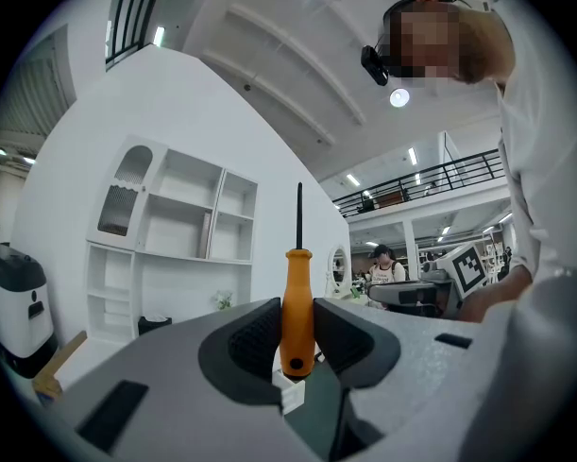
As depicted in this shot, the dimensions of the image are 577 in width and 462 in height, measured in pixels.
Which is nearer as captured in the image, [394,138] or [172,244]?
[172,244]

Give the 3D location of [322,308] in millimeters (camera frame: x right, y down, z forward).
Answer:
(25, 57, 96)

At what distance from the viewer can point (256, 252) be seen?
120.1 centimetres

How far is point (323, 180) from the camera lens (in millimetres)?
5775

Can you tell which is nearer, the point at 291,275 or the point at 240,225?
the point at 291,275

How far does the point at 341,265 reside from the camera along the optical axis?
6.826 feet

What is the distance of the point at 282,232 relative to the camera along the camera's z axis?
1429 mm

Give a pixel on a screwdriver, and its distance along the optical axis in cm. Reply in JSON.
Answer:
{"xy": [296, 301], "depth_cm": 10.7}

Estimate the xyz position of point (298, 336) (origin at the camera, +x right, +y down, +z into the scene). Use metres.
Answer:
(0.008, 0.086, 0.100)

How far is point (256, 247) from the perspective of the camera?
3.970ft

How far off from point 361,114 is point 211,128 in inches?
189.07

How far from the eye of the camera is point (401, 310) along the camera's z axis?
0.18 m

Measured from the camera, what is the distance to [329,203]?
214.9 cm

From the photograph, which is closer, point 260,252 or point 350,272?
point 260,252

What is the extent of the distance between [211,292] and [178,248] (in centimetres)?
38.9

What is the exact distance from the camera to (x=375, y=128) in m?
3.76

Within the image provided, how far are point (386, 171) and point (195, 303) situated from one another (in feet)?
22.52

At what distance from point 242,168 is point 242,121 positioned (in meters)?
0.64
